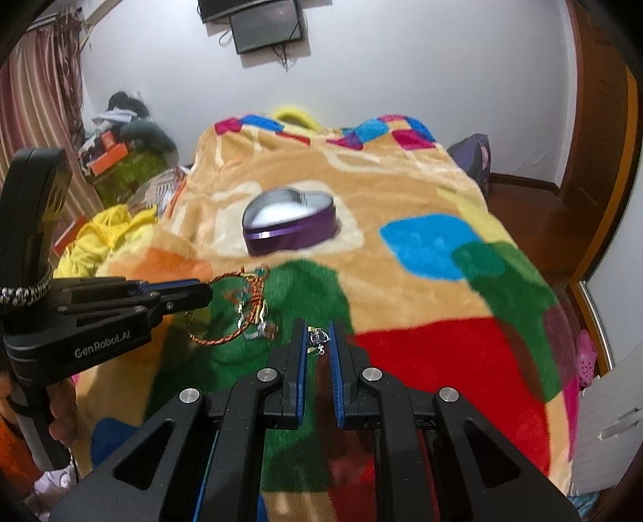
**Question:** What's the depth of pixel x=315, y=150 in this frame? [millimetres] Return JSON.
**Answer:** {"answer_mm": 405}

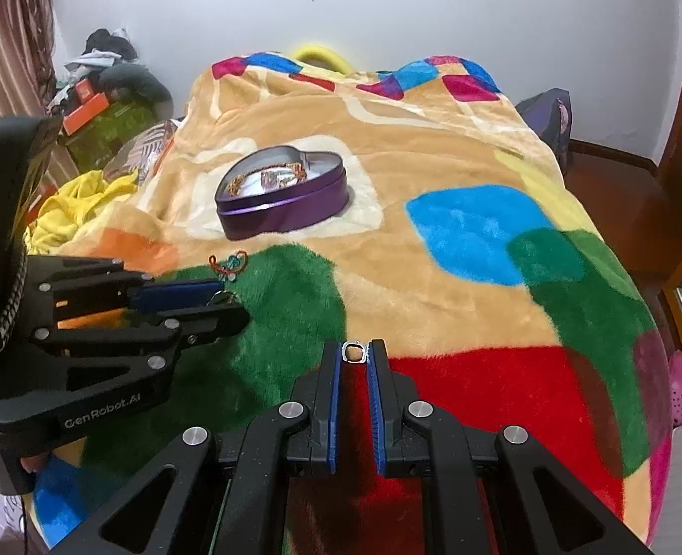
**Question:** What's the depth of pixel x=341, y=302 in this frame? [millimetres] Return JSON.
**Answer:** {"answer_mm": 155}

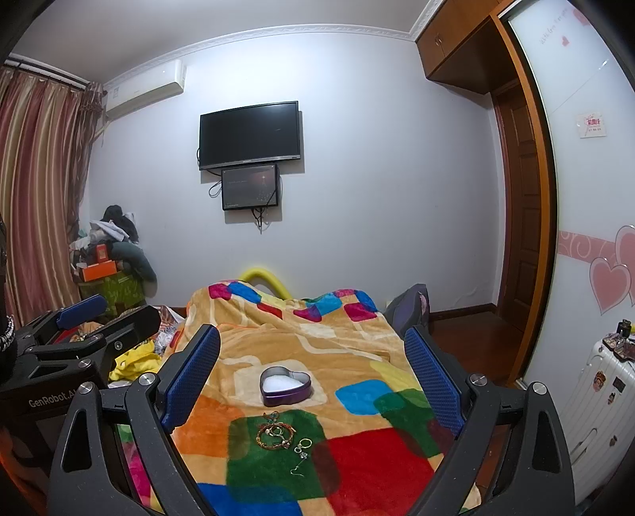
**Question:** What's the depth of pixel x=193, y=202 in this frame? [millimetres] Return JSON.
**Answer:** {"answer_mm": 1641}

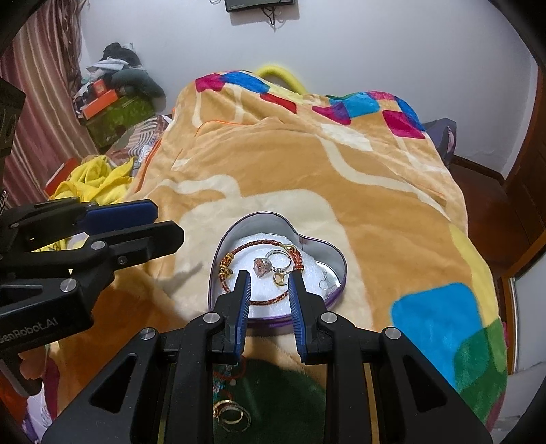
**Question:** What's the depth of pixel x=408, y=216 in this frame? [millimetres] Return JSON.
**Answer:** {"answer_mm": 189}

